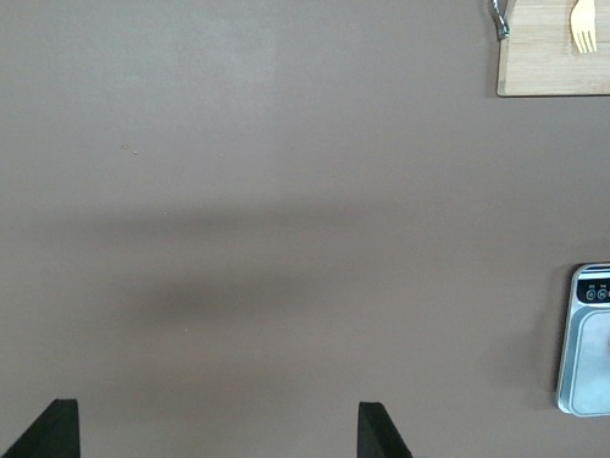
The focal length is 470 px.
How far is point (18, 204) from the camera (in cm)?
52.3
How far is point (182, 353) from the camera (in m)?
0.575
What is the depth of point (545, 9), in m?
0.509
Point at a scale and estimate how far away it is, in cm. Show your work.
Pixel: (597, 378)
Edge pixels: (597, 264), (597, 415)
Size in the image = 415 − 264 = 151 px
Real size ≈ 19.6 cm
Depth = focal length × real size / size in the image = 470 × 19.6 / 151 = 61.0 cm
